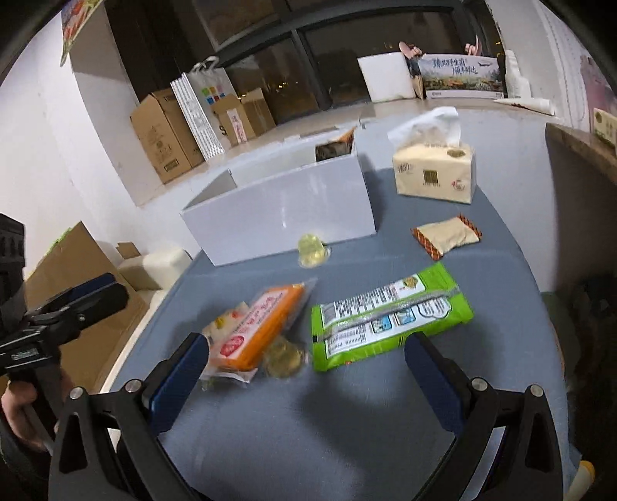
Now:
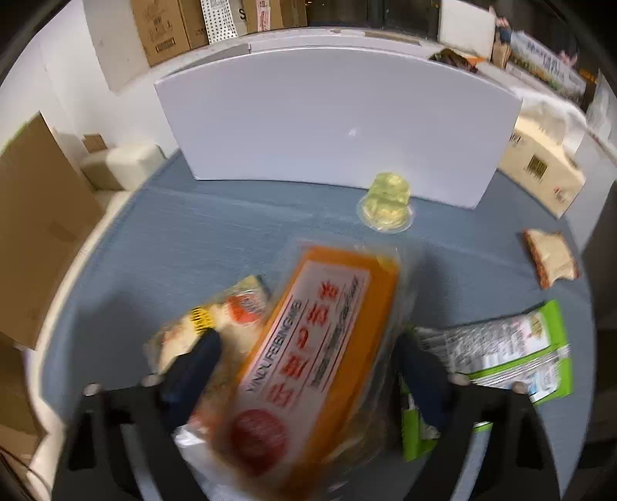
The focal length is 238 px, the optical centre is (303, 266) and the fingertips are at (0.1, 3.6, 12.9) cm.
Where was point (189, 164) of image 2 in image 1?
[209, 258]
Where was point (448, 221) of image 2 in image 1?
[355, 248]
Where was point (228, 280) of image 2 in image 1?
[232, 306]
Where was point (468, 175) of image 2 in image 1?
[355, 216]
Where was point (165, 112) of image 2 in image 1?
[188, 227]
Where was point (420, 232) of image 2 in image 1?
[335, 260]
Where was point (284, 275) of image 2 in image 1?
[255, 299]
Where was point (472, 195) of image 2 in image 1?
[368, 226]
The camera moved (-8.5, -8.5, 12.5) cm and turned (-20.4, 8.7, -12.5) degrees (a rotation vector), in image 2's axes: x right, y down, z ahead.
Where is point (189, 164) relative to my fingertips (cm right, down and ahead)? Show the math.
Same point in image 1: (209, 258)
Lens distortion: too large to triangulate
Depth by eye: about 20.5 cm
Right of the camera: about -11.5 cm
Down from the camera: about -10.4 cm
From the fingertips = (right, down, depth) - fingertips = (-11.5, -10.4, 20.5) - (0.1, 3.6, 12.9) = (-11.6, -14.0, 7.6) cm
Between the fingers? no
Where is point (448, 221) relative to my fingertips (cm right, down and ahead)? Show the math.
Same point in image 1: (355, 248)
Lens distortion: too large to triangulate
Depth by eye: about 17.1 cm
Right of the camera: about 12.3 cm
Down from the camera: about -3.8 cm
From the fingertips = (right, down, depth) - fingertips = (12.3, -3.8, 17.1) - (0.1, 3.6, 12.9) = (12.2, -7.4, 4.2) cm
Between the fingers? no
